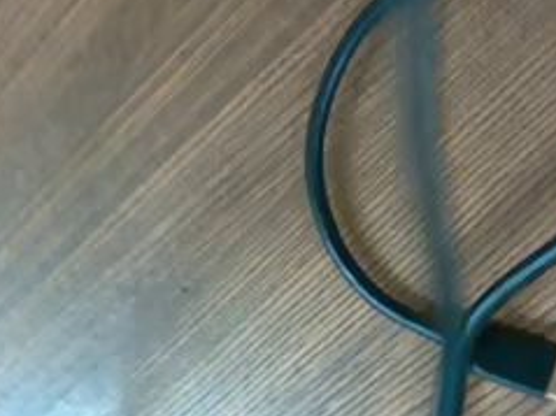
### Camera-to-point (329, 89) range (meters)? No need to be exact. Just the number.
0.24

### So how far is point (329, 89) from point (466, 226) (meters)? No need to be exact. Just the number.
0.06

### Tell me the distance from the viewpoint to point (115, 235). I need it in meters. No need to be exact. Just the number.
0.27

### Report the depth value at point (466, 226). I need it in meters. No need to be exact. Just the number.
0.22

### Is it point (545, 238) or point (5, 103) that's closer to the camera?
point (545, 238)

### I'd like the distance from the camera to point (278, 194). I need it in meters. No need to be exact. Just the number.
0.24

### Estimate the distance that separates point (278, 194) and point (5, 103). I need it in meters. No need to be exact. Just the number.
0.12

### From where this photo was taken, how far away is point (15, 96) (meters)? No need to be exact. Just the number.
0.29

